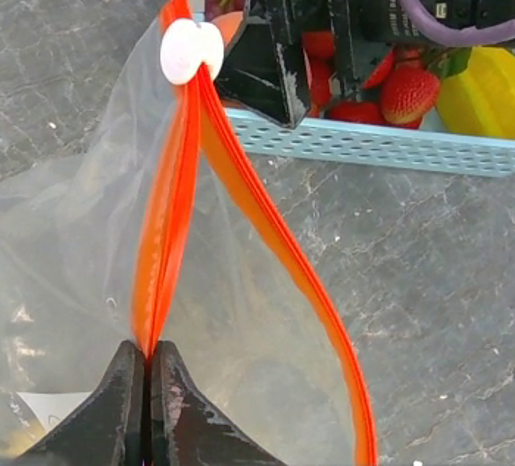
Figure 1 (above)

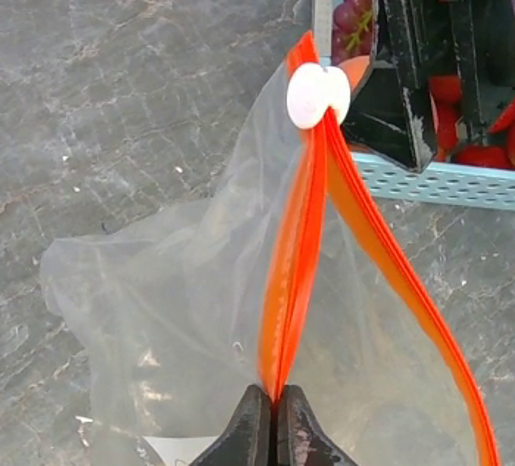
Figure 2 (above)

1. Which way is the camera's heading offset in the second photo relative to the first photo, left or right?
Left
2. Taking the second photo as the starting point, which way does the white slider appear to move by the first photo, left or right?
Left
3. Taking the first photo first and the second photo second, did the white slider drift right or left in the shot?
Right
